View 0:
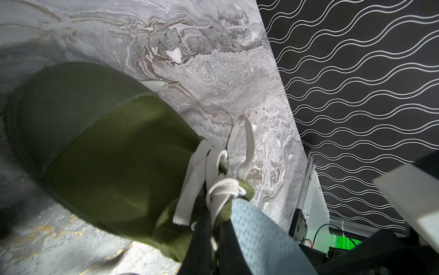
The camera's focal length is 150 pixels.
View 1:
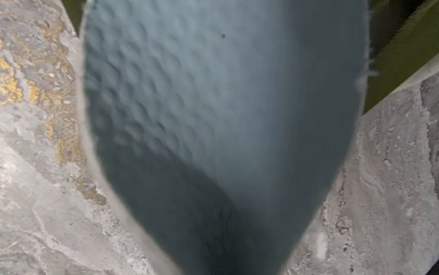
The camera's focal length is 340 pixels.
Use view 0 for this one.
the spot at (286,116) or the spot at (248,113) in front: The spot at (248,113)
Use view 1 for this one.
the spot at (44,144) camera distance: 17.5 cm
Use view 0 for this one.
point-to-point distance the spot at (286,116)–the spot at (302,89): 10.3 cm
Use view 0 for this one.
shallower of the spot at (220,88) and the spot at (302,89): The spot at (220,88)
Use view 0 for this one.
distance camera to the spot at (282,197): 34.7 cm
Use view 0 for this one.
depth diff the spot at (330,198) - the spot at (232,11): 27.2 cm
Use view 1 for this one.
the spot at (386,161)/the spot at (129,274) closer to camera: The spot at (129,274)
